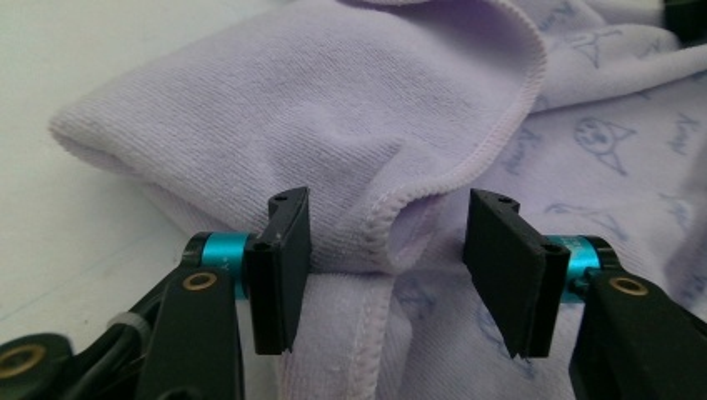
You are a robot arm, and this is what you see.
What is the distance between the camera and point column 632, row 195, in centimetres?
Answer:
The distance from the camera to point column 632, row 195 is 13.2 centimetres.
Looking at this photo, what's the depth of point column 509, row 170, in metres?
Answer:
In this image, the depth of point column 509, row 170 is roughly 0.133 metres.
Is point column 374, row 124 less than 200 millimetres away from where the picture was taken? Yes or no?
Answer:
yes
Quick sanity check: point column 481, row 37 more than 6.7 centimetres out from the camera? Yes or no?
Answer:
yes
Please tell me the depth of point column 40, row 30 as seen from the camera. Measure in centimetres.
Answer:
In this image, the depth of point column 40, row 30 is roughly 15.8 centimetres.
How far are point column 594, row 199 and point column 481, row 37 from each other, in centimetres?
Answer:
The distance of point column 594, row 199 from point column 481, row 37 is about 8.3 centimetres.
